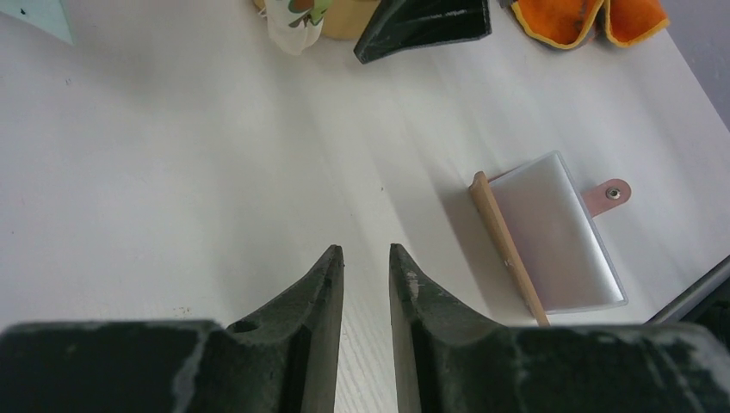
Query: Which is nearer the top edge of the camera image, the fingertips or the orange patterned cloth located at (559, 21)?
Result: the orange patterned cloth located at (559, 21)
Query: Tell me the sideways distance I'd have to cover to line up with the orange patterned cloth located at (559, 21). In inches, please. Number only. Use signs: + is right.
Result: 7.5
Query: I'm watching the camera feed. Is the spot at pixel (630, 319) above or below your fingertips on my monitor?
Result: below
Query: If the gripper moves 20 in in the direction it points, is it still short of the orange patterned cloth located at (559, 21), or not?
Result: no
